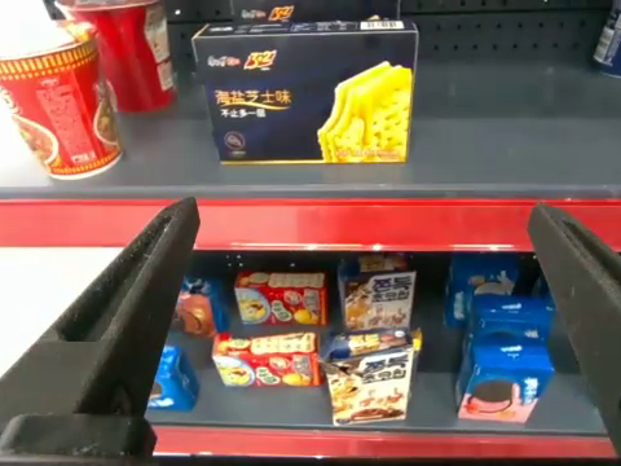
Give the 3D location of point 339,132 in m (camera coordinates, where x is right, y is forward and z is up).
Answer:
(0.025, 0.352, 0.084)

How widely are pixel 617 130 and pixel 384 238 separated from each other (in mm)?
254

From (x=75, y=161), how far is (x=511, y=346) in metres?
0.54

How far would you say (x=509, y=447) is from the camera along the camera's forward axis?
1.908 ft

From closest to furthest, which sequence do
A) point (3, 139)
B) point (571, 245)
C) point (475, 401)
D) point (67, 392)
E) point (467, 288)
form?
point (67, 392), point (571, 245), point (3, 139), point (475, 401), point (467, 288)

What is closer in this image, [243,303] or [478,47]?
[478,47]

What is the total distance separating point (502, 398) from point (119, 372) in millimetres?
592

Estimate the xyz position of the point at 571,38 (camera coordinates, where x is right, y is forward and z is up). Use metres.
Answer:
(0.319, 0.498, 0.239)

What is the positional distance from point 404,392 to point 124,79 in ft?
1.72

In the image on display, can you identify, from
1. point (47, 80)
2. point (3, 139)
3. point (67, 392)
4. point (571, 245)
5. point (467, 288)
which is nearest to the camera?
point (67, 392)

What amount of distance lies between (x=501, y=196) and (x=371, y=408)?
38.9cm

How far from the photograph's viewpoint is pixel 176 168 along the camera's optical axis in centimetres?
39.0

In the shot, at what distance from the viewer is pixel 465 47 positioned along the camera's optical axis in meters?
0.52

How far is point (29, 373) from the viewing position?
7.2 centimetres

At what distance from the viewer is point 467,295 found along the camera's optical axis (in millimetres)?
678

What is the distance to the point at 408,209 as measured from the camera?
32.8 centimetres

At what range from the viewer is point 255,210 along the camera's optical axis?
34.9 cm

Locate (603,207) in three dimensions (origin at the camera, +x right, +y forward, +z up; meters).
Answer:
(0.224, 0.309, 0.019)

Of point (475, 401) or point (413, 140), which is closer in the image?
point (413, 140)

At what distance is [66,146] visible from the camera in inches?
15.07

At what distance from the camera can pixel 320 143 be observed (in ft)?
1.18

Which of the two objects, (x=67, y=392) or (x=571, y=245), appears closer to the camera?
(x=67, y=392)

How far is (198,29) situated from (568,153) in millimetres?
472
